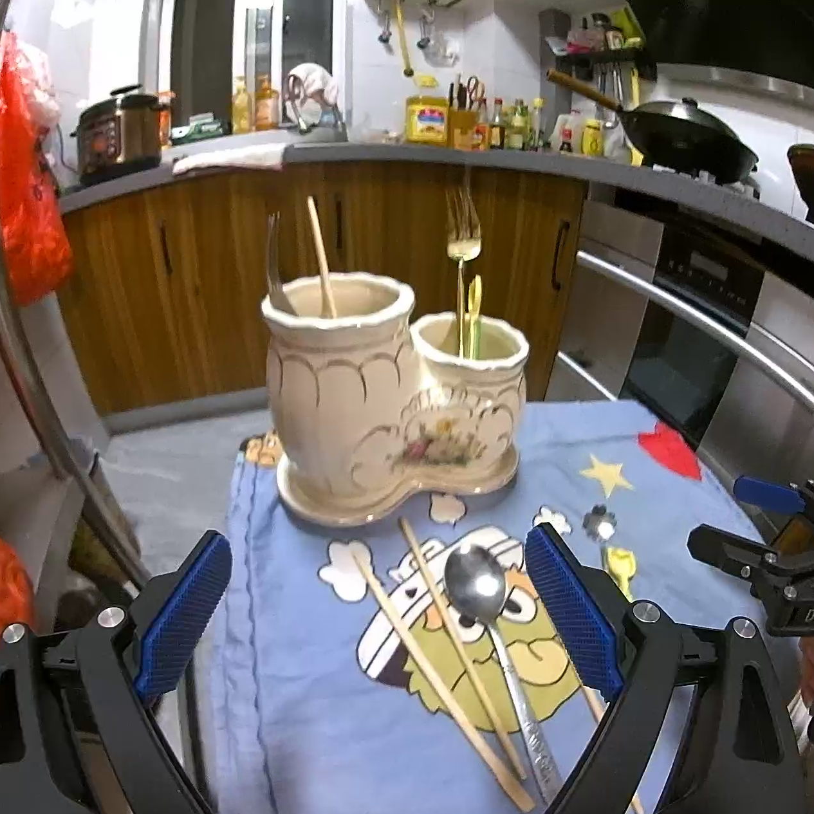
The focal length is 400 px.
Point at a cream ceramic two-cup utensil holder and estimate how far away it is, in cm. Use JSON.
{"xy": [379, 412], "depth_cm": 21.1}
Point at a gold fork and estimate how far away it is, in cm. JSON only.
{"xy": [461, 257], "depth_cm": 28.2}
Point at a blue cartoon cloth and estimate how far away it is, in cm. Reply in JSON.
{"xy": [329, 708], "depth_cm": 17.1}
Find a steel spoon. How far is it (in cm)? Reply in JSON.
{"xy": [477, 586], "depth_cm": 22.2}
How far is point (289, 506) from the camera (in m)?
0.263
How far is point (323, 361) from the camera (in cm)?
19.4
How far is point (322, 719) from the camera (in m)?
0.164
